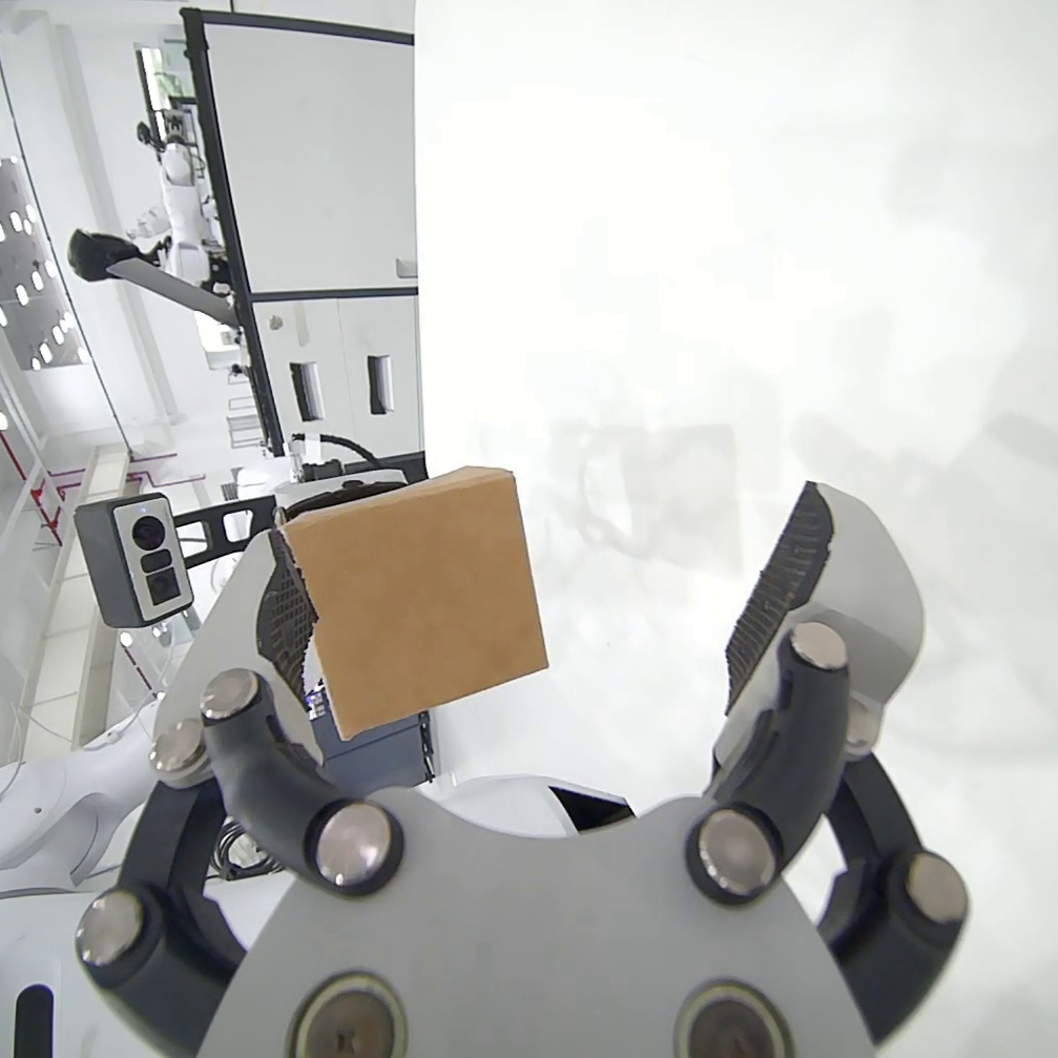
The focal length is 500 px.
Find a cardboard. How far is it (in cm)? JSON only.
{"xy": [420, 585], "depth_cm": 18.0}
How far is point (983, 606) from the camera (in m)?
0.16
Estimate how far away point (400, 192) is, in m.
0.81
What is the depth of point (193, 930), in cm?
6.0
